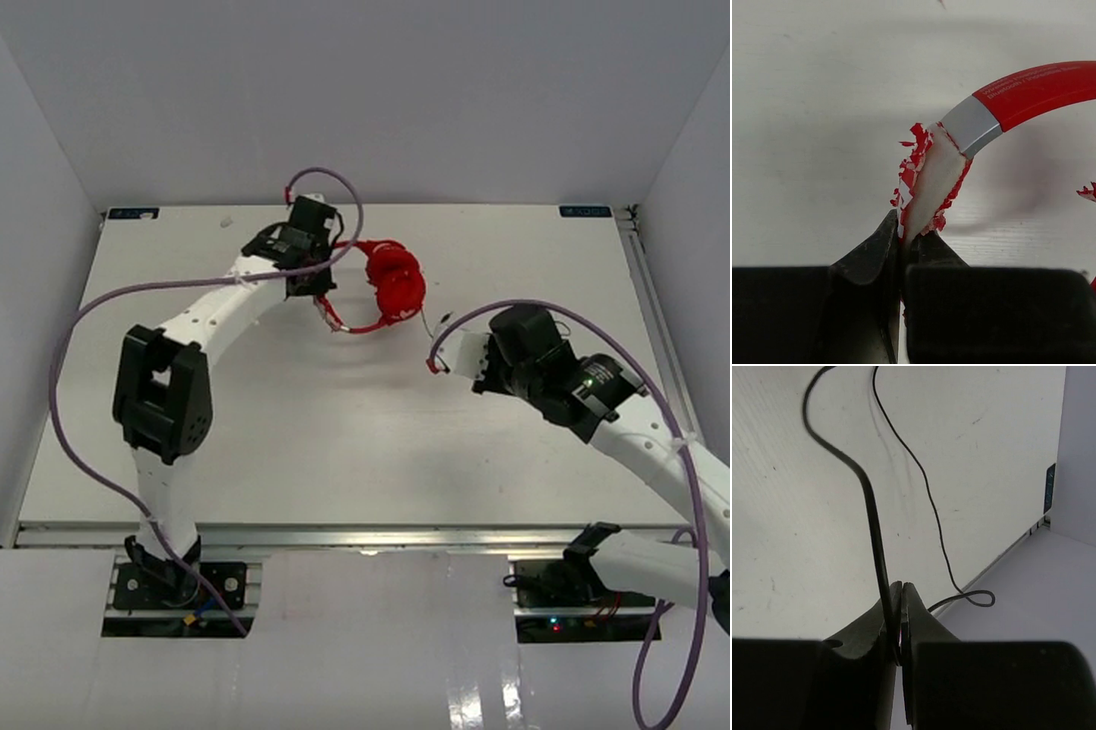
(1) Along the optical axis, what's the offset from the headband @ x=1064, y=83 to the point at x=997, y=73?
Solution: 16.4 centimeters
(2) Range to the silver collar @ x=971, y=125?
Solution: 9.3 centimeters
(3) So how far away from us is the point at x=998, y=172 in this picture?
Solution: 27.0 centimeters
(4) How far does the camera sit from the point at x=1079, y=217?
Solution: 28.1 centimeters
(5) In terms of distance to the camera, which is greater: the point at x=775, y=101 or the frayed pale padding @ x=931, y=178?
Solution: the point at x=775, y=101
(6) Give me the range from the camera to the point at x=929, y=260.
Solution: 8.4 centimeters
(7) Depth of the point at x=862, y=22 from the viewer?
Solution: 24.4 centimeters
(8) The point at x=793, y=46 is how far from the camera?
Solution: 24.3 centimeters
